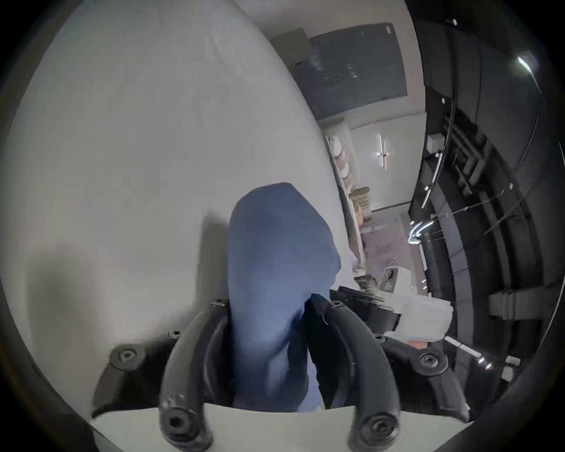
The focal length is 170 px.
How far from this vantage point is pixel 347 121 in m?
2.631

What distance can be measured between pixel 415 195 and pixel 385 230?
232.3cm

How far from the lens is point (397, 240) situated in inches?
233.57

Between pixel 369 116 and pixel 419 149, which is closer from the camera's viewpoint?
pixel 369 116

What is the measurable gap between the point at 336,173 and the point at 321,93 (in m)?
1.482

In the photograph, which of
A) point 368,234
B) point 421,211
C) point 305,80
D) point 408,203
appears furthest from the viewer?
point 368,234

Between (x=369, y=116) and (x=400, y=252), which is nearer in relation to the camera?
(x=369, y=116)

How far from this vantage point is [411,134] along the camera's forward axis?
2.591 meters

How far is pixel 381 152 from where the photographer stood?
3.195 meters

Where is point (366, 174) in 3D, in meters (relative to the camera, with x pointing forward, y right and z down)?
(3.857, 2.146, -1.337)

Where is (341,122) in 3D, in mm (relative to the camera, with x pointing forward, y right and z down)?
(2525, 1043, -1848)

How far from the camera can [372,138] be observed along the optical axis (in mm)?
2898

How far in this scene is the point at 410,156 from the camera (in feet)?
10.413

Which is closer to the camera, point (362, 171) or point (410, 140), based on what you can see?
point (410, 140)

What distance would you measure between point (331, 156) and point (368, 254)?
6.372 meters

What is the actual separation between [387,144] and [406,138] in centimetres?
51.7

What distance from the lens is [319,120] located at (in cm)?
266.5

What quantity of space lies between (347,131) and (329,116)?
0.460 metres

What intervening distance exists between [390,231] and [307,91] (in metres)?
6.360

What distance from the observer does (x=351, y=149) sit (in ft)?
9.925

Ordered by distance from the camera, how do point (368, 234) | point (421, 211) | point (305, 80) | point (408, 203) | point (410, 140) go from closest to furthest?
point (305, 80) → point (410, 140) → point (421, 211) → point (408, 203) → point (368, 234)

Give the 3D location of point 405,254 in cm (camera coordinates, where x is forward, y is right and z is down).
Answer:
(542.8, 487.2, 115.7)

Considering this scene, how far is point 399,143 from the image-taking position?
2902 millimetres
